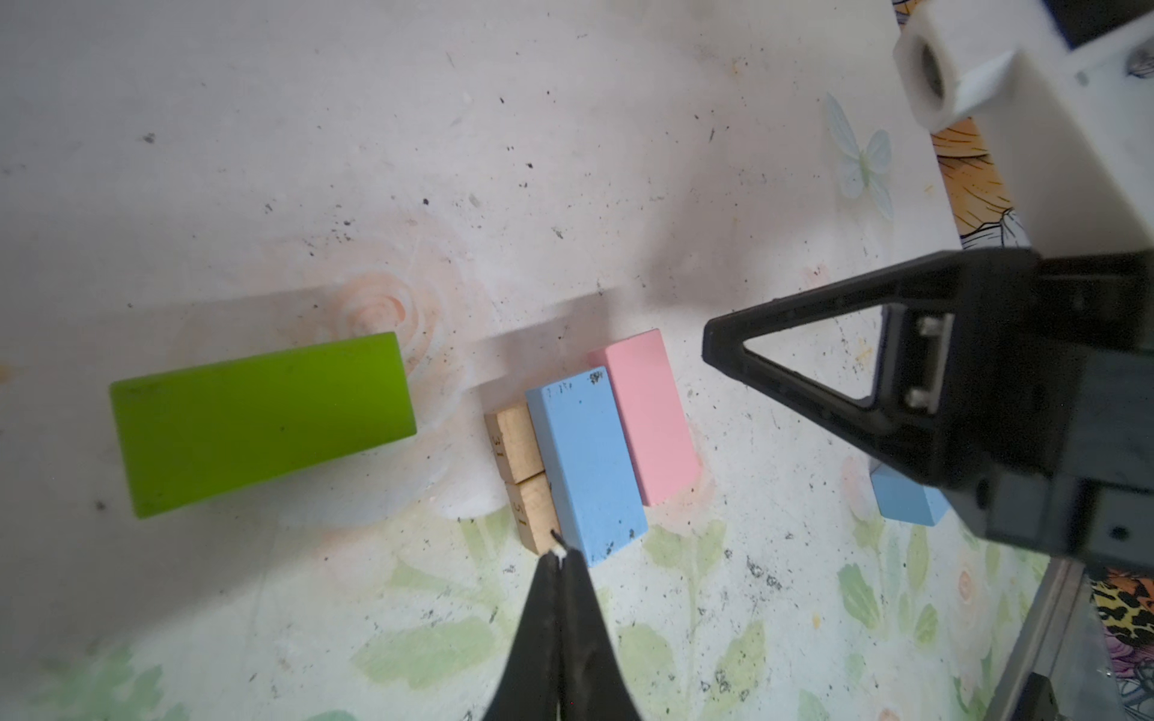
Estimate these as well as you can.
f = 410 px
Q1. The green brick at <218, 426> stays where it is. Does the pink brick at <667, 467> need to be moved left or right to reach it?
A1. left

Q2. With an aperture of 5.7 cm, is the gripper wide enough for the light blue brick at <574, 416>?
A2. yep

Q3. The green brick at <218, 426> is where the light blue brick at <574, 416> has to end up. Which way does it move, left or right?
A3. left

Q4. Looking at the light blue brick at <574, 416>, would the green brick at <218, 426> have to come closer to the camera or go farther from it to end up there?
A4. farther

